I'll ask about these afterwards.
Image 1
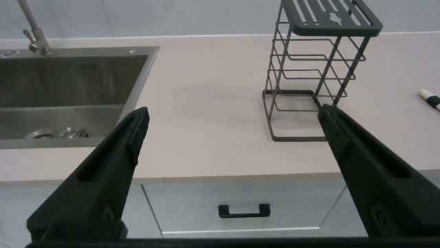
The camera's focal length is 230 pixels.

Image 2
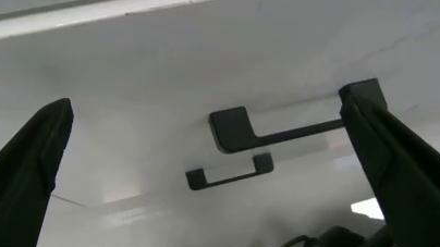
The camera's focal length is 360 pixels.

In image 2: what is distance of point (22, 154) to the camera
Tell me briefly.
Around 9 cm.

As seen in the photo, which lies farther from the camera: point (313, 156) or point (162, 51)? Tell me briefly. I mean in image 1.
Point (162, 51) is more distant.

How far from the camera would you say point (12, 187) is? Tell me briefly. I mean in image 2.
8 cm or so.

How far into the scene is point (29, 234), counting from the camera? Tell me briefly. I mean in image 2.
9 cm or so.

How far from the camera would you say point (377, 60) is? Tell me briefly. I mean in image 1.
That's 64 cm.

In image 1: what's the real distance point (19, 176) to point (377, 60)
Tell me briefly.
Around 86 cm.

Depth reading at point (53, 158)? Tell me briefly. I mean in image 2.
About 11 cm from the camera.

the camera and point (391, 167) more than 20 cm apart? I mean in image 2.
no

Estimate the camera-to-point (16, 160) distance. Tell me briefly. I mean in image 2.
That's 9 cm.

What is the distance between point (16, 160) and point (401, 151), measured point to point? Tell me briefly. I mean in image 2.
Looks like 11 cm.

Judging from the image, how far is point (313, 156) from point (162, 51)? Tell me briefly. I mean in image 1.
About 52 cm.

